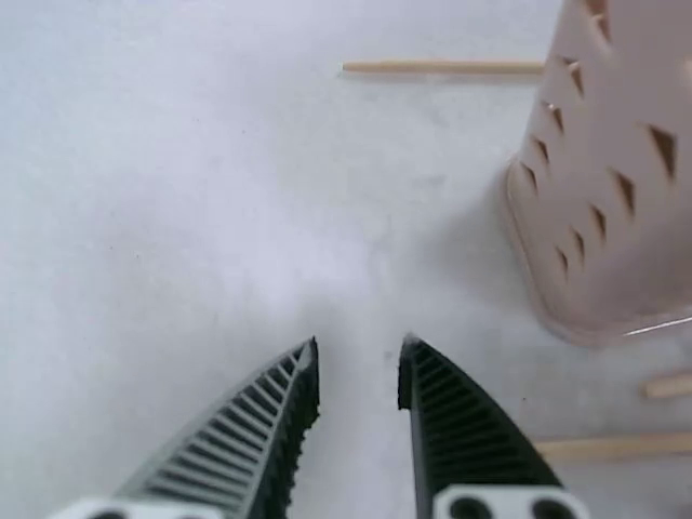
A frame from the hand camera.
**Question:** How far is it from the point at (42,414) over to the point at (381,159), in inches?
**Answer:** Between the point at (42,414) and the point at (381,159), the distance is 6.3 inches.

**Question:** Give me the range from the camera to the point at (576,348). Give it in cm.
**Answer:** The distance from the camera to the point at (576,348) is 16.8 centimeters.

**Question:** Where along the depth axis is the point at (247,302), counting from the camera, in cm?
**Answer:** The z-distance from the camera to the point at (247,302) is 18.7 centimeters.

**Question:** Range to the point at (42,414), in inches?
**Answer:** The point at (42,414) has a depth from the camera of 7.3 inches.

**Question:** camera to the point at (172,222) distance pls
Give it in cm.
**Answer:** Relative to the camera, the point at (172,222) sits at a depth of 20.0 centimeters.

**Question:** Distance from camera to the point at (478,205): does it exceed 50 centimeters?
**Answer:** no

